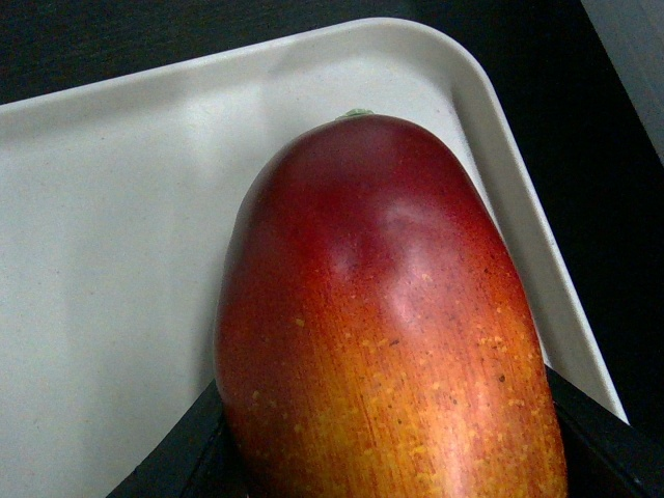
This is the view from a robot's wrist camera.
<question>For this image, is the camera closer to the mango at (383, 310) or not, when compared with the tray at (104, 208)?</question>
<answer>Yes.</answer>
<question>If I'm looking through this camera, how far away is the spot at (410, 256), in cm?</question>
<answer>6.5cm.</answer>
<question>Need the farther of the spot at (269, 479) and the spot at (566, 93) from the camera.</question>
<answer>The spot at (566, 93).</answer>
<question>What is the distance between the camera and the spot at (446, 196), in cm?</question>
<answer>7.2cm.</answer>
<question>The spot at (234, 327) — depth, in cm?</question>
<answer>7.0cm.</answer>
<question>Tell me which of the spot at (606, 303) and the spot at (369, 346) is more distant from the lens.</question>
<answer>The spot at (606, 303).</answer>
